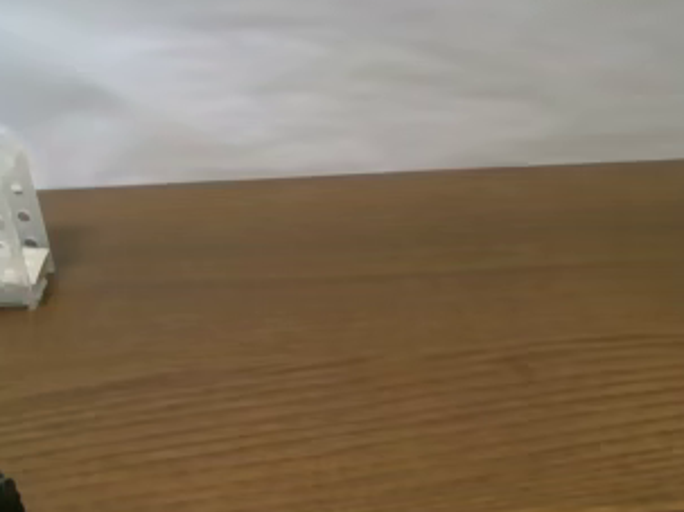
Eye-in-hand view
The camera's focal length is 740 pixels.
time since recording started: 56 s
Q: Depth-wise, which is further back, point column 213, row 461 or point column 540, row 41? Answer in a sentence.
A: It's point column 540, row 41.
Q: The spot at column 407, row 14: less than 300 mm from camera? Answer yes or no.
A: No.
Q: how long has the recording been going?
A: it's been going for 56 seconds.
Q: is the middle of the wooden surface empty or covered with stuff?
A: empty
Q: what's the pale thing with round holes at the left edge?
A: a white perforated plastic-looking piece
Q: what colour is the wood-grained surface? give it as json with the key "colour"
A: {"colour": "brown"}
